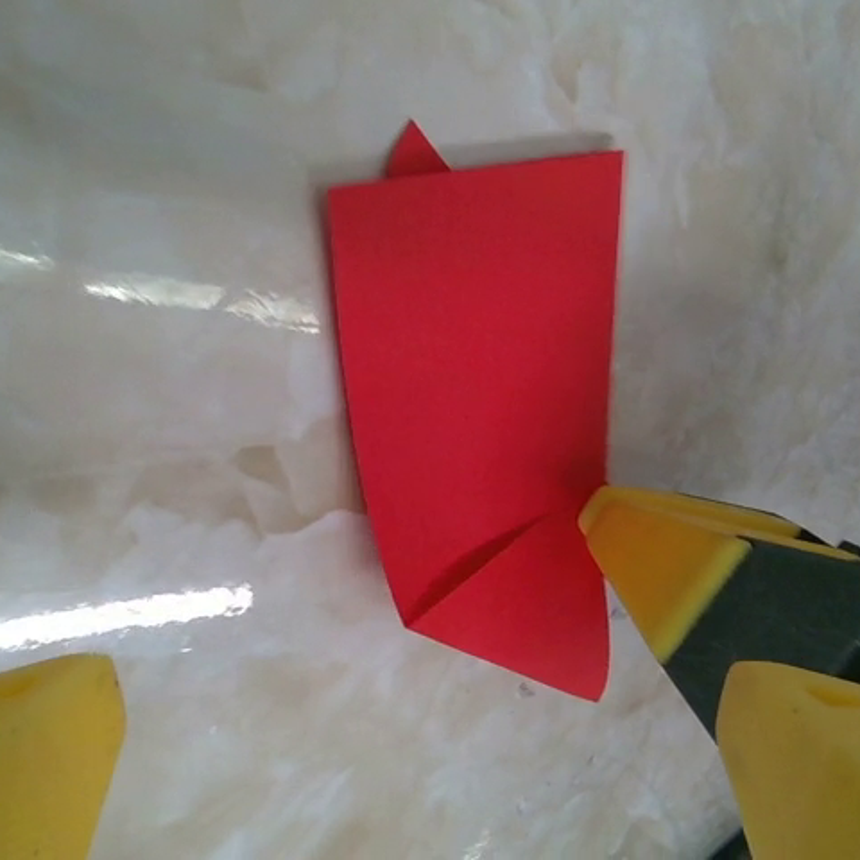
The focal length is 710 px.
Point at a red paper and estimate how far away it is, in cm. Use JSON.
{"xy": [473, 276], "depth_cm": 16.5}
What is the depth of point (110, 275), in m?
0.11
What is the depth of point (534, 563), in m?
0.21
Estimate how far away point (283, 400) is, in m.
0.14
